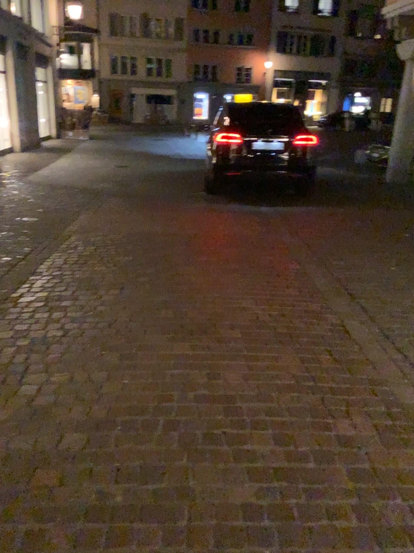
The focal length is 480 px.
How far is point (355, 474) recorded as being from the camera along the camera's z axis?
1.99 m

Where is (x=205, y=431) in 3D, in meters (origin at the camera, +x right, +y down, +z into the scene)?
(-0.01, 0.71, 2.21)

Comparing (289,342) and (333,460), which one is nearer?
(333,460)

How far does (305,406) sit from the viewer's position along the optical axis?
8.01 ft

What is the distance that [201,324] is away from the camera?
331 centimetres

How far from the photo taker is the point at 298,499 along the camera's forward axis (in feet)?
6.03

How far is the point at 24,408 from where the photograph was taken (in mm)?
2361

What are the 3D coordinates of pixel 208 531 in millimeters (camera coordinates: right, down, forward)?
(3, 890, 1682)

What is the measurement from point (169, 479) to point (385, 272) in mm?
3394

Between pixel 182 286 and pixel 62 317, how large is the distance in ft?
3.47

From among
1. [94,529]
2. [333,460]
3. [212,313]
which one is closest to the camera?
[94,529]

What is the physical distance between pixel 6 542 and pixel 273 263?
3.53 m

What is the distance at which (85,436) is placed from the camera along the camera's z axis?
216cm

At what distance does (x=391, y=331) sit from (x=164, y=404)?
1832 mm

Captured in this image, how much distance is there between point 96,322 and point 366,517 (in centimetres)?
213

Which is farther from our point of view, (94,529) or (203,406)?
(203,406)

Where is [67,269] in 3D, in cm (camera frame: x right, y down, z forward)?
(-128, -6, 440)

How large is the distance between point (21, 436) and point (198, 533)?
96cm

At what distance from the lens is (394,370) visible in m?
2.88

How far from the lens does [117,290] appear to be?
12.8 feet

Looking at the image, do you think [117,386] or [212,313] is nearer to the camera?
[117,386]

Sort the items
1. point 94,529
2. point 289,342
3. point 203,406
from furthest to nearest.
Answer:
point 289,342, point 203,406, point 94,529

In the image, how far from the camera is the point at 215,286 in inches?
160
